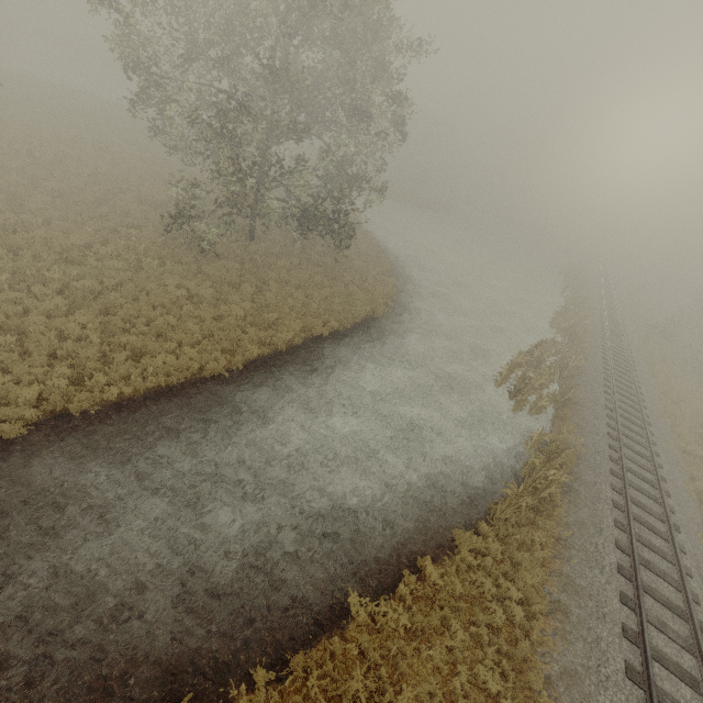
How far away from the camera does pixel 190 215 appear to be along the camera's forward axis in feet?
55.2

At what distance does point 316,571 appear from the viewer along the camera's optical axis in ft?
28.3

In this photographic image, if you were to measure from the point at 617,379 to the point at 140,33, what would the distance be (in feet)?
105

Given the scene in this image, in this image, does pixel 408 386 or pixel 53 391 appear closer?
pixel 53 391

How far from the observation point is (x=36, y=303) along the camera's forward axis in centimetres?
1195

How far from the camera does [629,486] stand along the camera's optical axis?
1424 cm

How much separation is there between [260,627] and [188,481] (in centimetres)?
393

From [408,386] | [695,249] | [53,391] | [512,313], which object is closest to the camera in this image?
[53,391]

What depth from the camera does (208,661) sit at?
22.0 feet

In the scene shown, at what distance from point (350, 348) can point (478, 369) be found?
7.78 meters

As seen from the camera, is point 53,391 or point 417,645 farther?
point 53,391

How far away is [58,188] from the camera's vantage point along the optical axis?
19.4 meters

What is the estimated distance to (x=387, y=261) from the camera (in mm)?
28266

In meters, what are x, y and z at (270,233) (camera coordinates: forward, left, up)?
(23.62, 5.43, 7.94)

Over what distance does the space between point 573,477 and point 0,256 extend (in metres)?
23.6

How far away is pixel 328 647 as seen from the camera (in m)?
7.35

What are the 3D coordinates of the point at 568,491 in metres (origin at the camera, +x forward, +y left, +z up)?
(13.14, -8.11, -5.24)

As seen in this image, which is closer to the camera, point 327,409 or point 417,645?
point 417,645

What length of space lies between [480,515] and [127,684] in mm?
9792

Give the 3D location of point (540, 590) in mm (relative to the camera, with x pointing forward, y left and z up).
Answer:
(9711, -5235, -6600)

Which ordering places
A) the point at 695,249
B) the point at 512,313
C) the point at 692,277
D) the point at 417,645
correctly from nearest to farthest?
1. the point at 417,645
2. the point at 512,313
3. the point at 695,249
4. the point at 692,277
